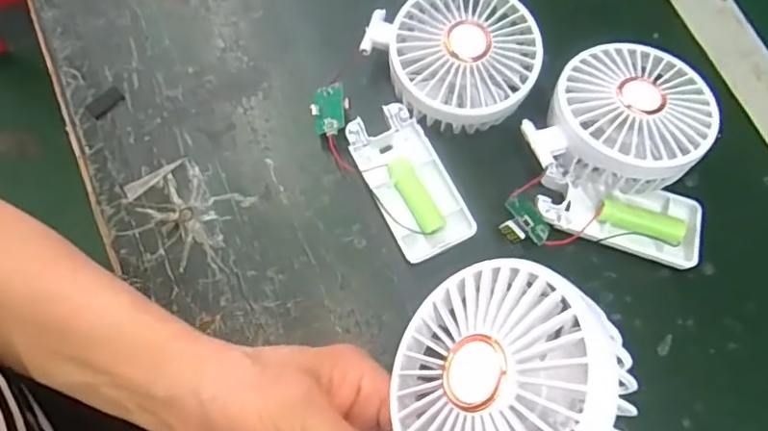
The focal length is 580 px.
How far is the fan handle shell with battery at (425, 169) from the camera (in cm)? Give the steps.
Opposite edges: (357, 116), (434, 256)
True size: about 9.4 cm
Size in pixels = sqrt((434 - 357)^2 + (256 - 116)^2) = 160 px
Depth = focal length * true size / size in pixels = 580 * 9.4 / 160 = 34.1 cm
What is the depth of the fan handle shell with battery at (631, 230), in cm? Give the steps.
Opposite edges: (535, 197), (700, 246)
True size: about 10.2 cm
Size in pixels = sqrt((700 - 535)^2 + (246 - 197)^2) = 172 px
Depth = focal length * true size / size in pixels = 580 * 10.2 / 172 = 34.4 cm
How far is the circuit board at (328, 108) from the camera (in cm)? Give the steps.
Opposite edges: (329, 84), (329, 135)
True size: about 3.0 cm
Size in pixels = 135 - 84 = 51 px
Depth = focal length * true size / size in pixels = 580 * 3.0 / 51 = 34.1 cm
